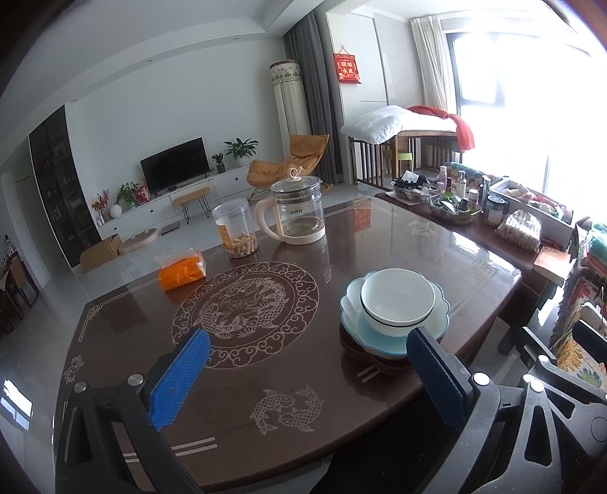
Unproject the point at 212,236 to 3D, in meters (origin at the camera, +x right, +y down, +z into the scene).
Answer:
(-0.916, -0.246, 2.132)

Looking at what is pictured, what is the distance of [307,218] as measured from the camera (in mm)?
686

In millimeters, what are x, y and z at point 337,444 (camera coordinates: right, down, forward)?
(43, 259, 257)

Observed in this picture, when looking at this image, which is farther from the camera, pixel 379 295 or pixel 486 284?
pixel 486 284

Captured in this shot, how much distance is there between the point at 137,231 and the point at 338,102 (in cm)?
292.1

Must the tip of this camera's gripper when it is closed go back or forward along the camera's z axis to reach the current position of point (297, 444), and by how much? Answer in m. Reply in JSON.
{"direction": "forward", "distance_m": 0.129}

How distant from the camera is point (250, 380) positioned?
14.17 inches

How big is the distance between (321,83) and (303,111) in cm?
47.3

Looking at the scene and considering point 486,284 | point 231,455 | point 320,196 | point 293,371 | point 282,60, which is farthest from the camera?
point 282,60

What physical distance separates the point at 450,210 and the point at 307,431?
0.899 meters

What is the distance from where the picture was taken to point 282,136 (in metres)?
2.735

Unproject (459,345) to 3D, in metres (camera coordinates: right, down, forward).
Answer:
(0.278, 0.154, 0.342)

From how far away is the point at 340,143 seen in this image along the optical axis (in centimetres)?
251.5

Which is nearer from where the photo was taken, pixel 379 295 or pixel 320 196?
pixel 379 295

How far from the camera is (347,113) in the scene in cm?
225.1

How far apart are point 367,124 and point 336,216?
1452mm

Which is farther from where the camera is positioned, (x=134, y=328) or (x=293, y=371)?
(x=134, y=328)

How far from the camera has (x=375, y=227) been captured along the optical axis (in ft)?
2.439

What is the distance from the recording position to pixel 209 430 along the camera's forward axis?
0.918 feet

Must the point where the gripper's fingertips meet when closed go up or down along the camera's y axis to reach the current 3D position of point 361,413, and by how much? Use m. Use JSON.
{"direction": "down", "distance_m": 0.190}

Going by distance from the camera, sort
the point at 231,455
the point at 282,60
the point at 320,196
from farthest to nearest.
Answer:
the point at 282,60, the point at 320,196, the point at 231,455

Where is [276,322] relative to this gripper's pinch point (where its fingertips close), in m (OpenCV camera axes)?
(-0.063, 0.090, 0.339)

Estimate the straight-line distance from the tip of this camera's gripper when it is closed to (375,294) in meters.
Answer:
0.254

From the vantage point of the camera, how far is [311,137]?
2.308m

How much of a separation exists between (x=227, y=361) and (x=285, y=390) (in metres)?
0.131

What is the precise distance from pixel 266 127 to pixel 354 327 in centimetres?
313.4

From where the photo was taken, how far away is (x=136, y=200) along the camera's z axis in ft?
7.736
